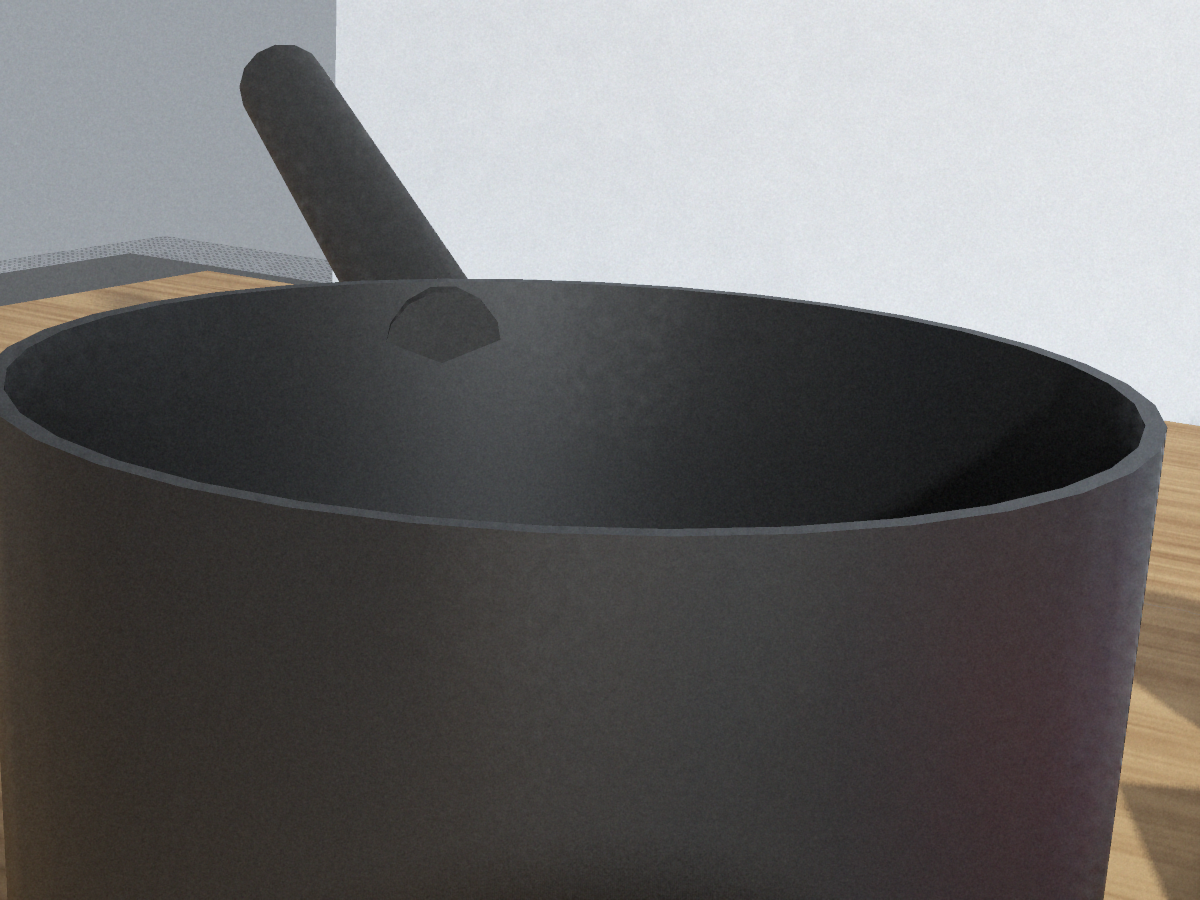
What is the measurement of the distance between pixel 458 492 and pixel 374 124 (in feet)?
2.13

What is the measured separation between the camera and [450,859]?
0.849 feet

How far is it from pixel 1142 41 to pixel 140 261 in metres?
2.54

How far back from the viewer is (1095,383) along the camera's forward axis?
34.6cm

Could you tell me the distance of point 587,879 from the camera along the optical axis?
0.848ft

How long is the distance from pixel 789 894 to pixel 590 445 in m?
0.16

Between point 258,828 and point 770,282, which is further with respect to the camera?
point 770,282

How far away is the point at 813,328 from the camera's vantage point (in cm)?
39.9

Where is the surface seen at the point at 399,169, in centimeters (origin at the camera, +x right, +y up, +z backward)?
(-9.3, 13.0, -103.7)

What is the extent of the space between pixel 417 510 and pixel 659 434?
0.05 m

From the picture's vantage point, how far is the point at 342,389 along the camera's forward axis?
0.40m

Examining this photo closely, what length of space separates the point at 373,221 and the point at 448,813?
0.20 metres

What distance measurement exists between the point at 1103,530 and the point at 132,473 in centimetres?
12.1

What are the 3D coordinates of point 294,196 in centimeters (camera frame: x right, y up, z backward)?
(-6.7, 5.6, -48.9)

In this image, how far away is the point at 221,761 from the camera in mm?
266

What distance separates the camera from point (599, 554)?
0.25 m

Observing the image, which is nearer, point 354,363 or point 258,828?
point 258,828

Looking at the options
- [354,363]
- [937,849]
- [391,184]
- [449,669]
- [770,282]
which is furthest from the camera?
[770,282]

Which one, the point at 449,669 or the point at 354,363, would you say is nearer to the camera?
the point at 449,669

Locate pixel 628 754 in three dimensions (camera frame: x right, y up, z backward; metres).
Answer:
(0.003, -0.035, -0.255)

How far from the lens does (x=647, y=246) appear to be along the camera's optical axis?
3.198 ft

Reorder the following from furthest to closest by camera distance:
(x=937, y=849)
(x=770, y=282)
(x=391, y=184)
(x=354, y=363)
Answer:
(x=770, y=282), (x=391, y=184), (x=354, y=363), (x=937, y=849)

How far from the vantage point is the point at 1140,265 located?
862 mm
